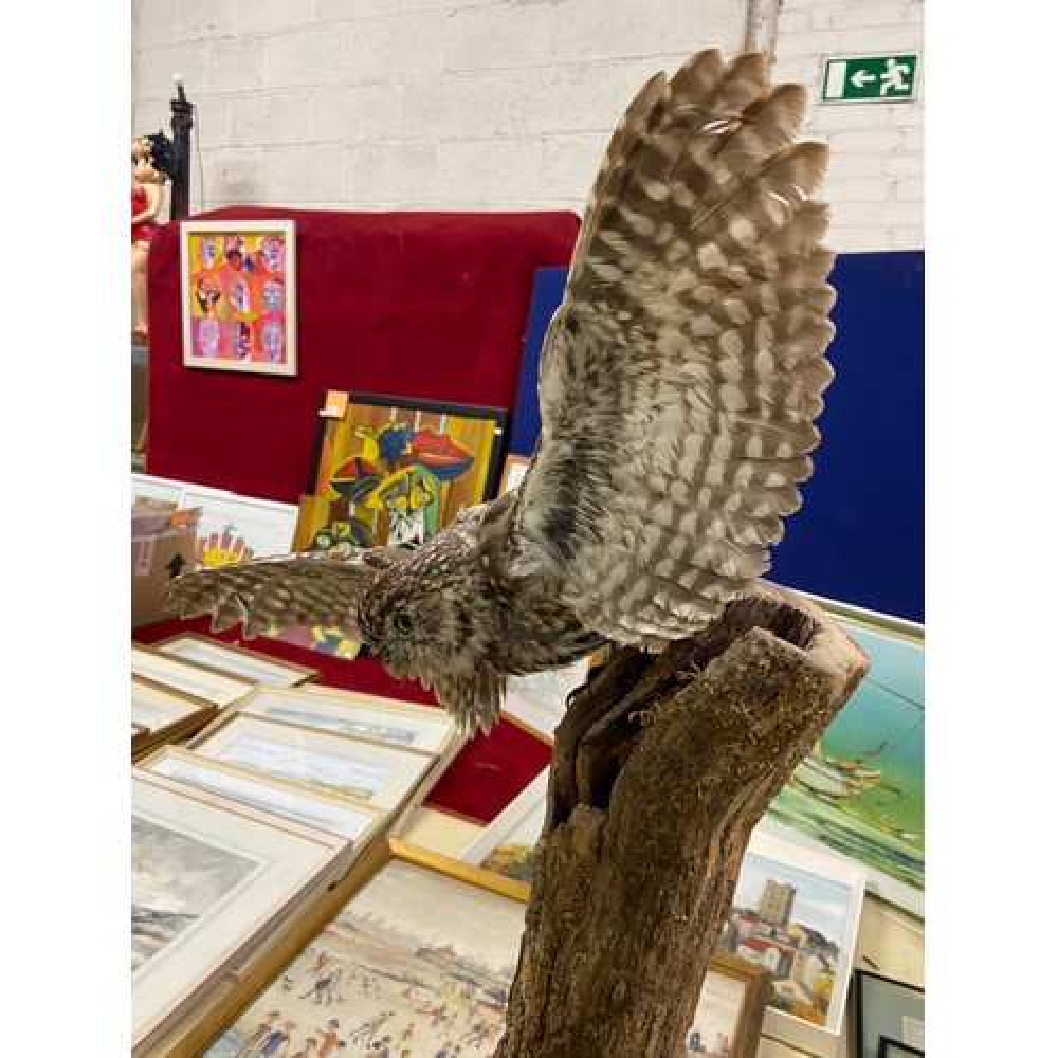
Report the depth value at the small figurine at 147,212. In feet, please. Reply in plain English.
Around 12.2ft.

